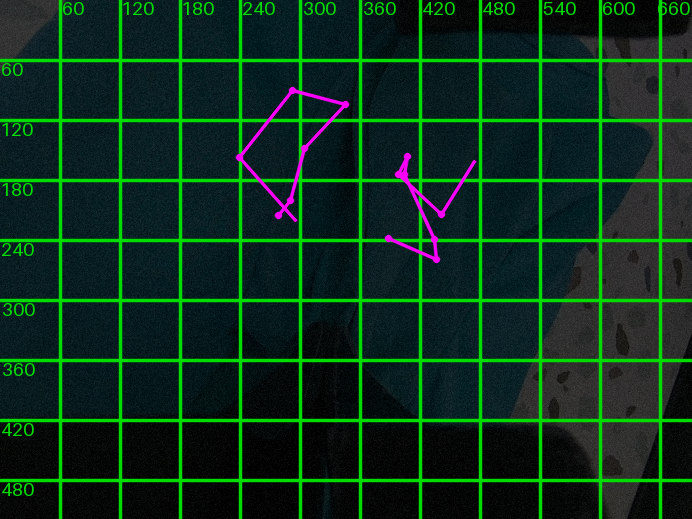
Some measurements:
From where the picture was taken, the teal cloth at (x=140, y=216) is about 5.3in away.
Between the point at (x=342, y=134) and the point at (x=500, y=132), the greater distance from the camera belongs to the point at (x=500, y=132).
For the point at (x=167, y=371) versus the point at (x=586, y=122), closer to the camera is the point at (x=167, y=371).
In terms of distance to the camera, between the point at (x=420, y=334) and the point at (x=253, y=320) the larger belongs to the point at (x=420, y=334).
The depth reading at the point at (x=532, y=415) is 8.7in.
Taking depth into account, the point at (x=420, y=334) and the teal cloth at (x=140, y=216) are 4.3in apart.
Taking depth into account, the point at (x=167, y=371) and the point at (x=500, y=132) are 6.9in apart.
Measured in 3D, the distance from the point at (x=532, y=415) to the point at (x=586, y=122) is 6.1in.
